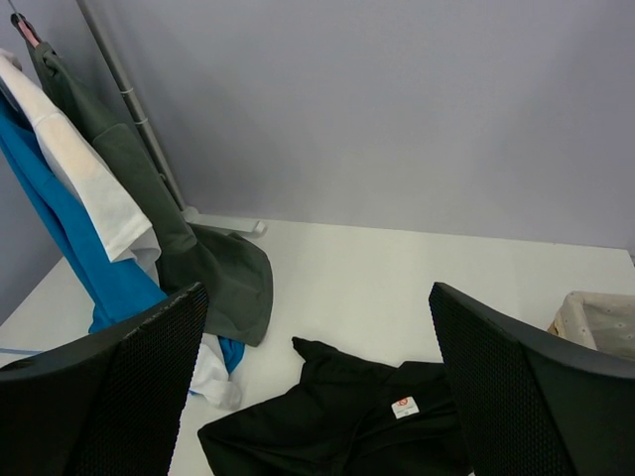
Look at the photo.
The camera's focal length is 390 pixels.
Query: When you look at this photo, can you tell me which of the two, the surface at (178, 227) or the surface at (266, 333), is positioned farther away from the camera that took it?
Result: The surface at (266, 333) is the more distant one.
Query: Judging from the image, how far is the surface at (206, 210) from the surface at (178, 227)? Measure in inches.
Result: I'd say 14.8 inches.
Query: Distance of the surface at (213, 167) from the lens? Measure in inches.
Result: Estimated at 29.9 inches.
